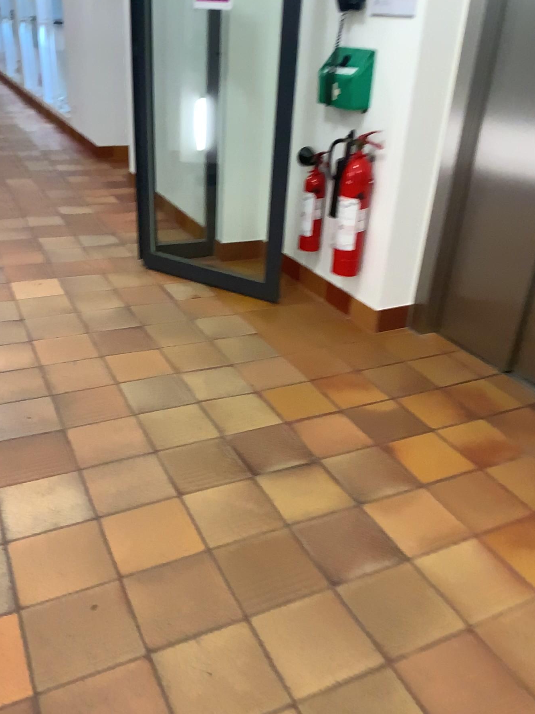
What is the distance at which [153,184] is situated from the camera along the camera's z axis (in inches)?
187

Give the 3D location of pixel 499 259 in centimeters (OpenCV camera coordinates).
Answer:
(101, -42, 280)

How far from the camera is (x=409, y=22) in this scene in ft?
8.63

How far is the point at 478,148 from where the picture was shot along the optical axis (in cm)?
276

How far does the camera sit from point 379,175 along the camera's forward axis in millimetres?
2961

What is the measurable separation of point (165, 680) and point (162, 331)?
1.82 metres

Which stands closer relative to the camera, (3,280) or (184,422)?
(184,422)

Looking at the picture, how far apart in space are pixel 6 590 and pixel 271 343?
1.65 meters

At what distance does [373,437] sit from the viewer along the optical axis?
7.67ft

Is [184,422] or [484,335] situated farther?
[484,335]

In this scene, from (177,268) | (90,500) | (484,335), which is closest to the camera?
(90,500)

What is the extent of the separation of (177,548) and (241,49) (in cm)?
274

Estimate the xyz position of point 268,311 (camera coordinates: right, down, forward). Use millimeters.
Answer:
(3, -237, 3290)

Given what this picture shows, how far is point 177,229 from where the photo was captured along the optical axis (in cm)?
422

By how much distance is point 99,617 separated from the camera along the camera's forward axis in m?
1.56

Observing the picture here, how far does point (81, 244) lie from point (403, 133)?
2.18 meters

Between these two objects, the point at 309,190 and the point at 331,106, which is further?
the point at 309,190

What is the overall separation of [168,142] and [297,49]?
5.69 feet

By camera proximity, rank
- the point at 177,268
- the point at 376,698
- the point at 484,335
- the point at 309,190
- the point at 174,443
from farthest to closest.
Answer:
the point at 177,268
the point at 309,190
the point at 484,335
the point at 174,443
the point at 376,698

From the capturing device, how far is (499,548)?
6.09ft

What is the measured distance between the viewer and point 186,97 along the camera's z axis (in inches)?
167

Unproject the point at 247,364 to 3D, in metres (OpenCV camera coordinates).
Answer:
(-0.09, 0.03, 2.77)

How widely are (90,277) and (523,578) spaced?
2.69 m
